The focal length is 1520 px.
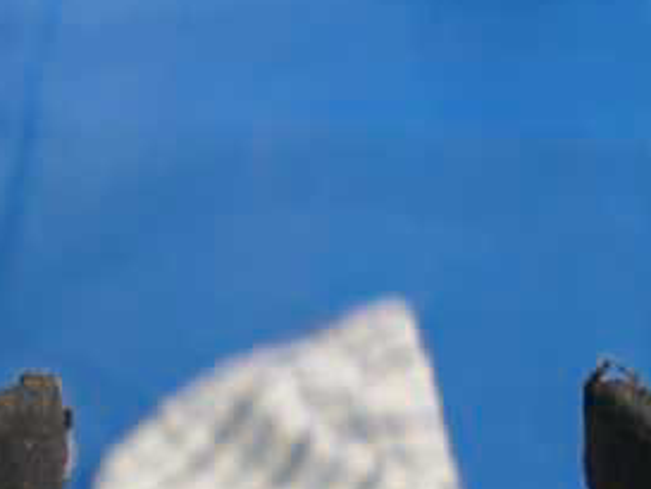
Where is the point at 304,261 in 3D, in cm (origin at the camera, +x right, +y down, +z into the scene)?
(-0.8, 0.7, 59.7)

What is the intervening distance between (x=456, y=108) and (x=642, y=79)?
0.080 metres

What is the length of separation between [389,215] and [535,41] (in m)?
0.112

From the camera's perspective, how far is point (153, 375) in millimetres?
564

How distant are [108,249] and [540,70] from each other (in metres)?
0.199

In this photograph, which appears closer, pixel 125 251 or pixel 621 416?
pixel 621 416

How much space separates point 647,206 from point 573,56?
8.4cm

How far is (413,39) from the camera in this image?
664mm

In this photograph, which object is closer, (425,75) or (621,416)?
(621,416)

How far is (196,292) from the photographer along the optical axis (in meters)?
0.589

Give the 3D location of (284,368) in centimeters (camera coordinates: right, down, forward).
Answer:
(-1.5, 4.5, 55.4)

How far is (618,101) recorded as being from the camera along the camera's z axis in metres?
0.642

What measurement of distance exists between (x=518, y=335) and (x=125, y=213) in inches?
6.52

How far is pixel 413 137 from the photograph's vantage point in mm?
634

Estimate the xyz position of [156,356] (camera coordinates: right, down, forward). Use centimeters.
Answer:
(-6.4, 4.2, 57.0)

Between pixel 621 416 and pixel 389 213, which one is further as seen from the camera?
pixel 389 213

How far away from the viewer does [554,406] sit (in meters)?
0.551

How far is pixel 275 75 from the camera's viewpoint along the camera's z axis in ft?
2.149

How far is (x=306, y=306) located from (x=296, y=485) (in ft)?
0.284

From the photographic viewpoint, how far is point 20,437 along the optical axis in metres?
0.147

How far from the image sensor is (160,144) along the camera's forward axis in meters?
0.635
